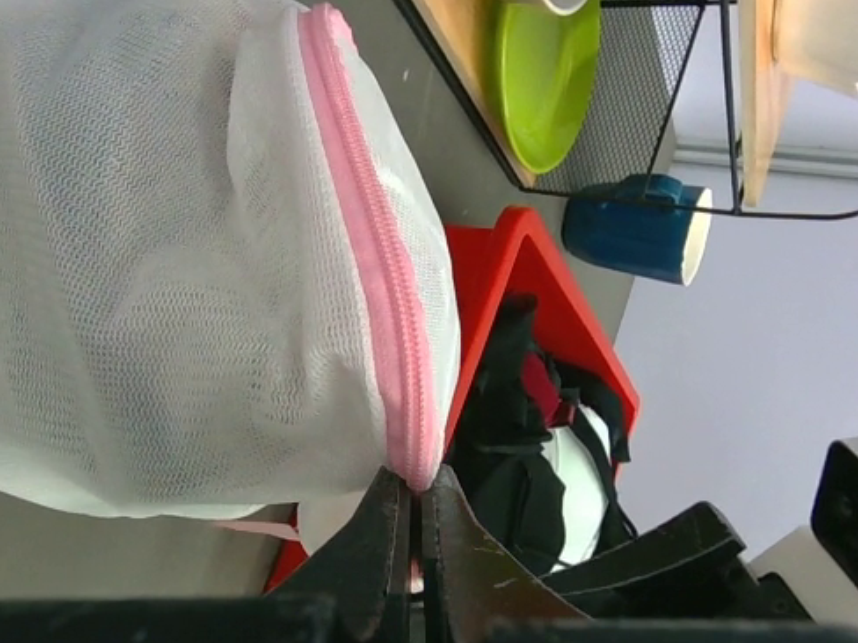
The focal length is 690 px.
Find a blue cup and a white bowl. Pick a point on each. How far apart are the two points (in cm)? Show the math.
Blue cup: pixel (653, 241), depth ≈ 57.0 cm
White bowl: pixel (832, 13), depth ≈ 30.1 cm
Difference across the image ≈ 4.5 cm
Depth difference = 57.0 − 30.1 = 26.9 cm
Distance = √(difference across the image² + depth difference²) = √(4.5² + 26.9²) = 27.3 cm
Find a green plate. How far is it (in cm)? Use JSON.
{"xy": [547, 51], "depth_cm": 46.5}
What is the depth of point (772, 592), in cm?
22.7
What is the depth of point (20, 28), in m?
0.146
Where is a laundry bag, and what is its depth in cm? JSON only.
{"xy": [167, 292], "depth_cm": 13.8}
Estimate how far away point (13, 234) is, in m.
0.142
